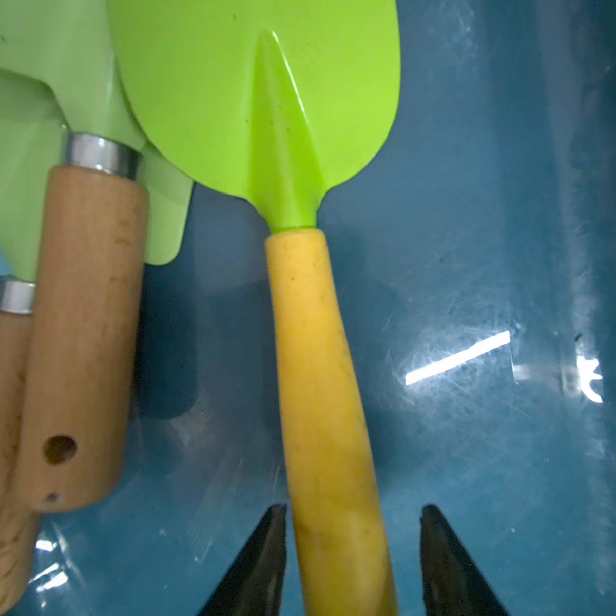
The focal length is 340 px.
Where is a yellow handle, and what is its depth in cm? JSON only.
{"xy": [341, 542], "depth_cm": 7.3}
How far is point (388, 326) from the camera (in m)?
0.113
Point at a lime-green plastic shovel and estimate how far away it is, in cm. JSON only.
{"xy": [263, 84], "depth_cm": 8.7}
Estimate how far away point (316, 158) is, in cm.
9.3
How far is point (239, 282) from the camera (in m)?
0.109
